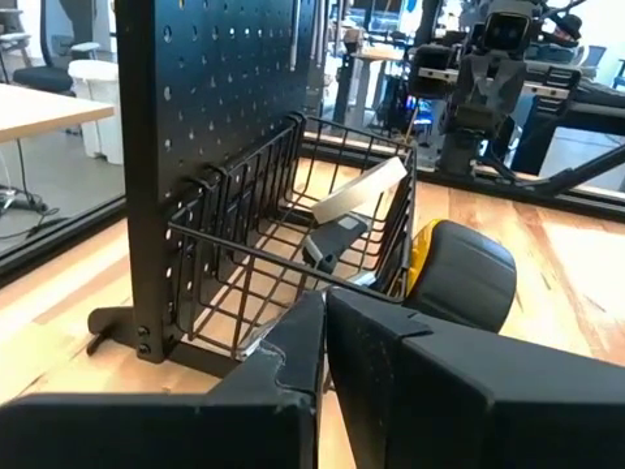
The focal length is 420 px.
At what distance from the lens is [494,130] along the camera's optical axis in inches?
25.25

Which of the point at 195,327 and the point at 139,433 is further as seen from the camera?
the point at 195,327

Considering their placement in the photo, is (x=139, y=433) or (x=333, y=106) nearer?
(x=139, y=433)

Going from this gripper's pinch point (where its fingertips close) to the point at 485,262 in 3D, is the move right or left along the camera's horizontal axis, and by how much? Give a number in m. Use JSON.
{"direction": "right", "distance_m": 0.101}

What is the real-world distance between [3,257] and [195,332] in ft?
0.639

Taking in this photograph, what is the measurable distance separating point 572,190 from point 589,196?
2.6 cm

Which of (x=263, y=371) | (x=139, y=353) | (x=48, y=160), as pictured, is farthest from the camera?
(x=48, y=160)

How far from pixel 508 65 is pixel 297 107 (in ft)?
0.829

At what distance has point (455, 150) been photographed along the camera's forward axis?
0.696m

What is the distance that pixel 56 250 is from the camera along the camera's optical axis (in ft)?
1.251

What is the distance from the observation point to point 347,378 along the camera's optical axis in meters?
0.088

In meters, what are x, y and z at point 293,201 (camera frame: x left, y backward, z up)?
(0.024, -0.519, 0.040)

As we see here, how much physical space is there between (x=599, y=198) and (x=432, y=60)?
1.265 ft

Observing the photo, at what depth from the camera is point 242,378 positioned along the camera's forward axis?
6.2 cm

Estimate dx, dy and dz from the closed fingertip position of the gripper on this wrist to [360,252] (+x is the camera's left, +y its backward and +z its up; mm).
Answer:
(-46, -350, 1)

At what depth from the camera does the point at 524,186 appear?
0.690m

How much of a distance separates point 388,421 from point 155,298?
0.210 m

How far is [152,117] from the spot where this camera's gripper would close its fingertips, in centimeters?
14.3

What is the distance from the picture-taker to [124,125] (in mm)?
202

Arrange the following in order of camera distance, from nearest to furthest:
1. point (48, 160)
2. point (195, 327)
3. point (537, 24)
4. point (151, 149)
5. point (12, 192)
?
point (151, 149) < point (195, 327) < point (537, 24) < point (12, 192) < point (48, 160)

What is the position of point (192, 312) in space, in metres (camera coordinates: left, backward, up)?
(0.084, -0.288, -0.054)

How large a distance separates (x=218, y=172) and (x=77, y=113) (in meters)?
0.878

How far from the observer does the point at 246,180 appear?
323mm

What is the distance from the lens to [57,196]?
7.963 ft

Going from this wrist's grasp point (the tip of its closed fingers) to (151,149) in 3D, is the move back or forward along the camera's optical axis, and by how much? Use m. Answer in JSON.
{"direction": "forward", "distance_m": 0.095}

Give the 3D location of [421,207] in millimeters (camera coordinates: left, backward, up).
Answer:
(-154, -613, 38)

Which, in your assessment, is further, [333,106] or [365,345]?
[333,106]
